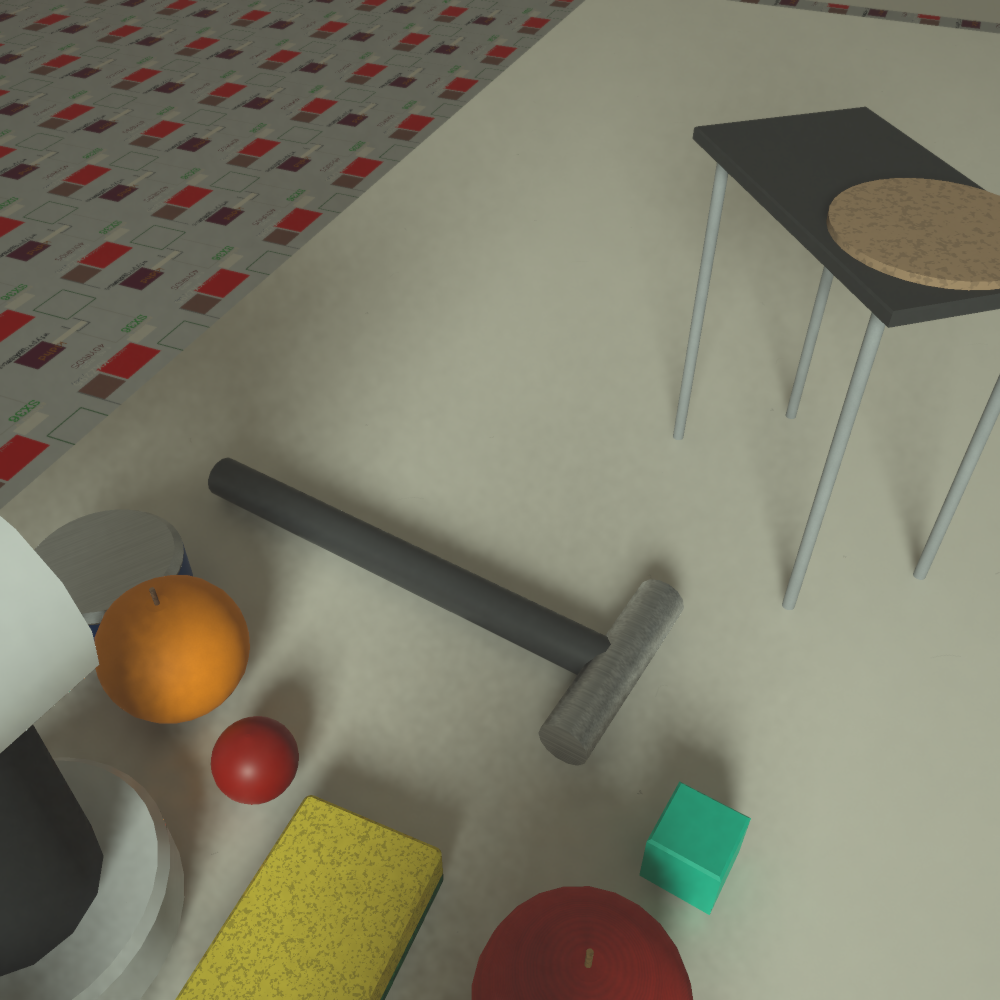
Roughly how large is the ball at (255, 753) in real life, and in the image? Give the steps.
Actual size ~ 3.9 cm
Edge pixels: (255, 716), (255, 804)
Size in the image = 804 - 716 = 88 px
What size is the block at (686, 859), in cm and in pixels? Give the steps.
Actual size ~ 4.5 cm
Edge pixels: (670, 892), (717, 801)
Size in the image = sqrt((717 - 670)**2 + (892 - 801)**2) = 102 px
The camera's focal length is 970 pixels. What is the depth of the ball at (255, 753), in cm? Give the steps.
Depth = focal length * actual size / size in the image = 970 * 3.9 / 88 = 43.0 cm
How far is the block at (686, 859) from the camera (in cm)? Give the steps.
Depth = focal length * actual size / size in the image = 970 * 4.5 / 102 = 42.8 cm
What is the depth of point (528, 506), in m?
0.604
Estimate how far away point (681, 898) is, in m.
0.421
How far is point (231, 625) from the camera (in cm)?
46.9
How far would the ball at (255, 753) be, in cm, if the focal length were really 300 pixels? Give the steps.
Depth = focal length * actual size / size in the image = 300 * 3.9 / 88 = 13.3 cm
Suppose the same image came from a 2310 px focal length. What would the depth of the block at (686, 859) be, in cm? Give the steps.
Depth = focal length * actual size / size in the image = 2310 * 4.5 / 102 = 101.9 cm
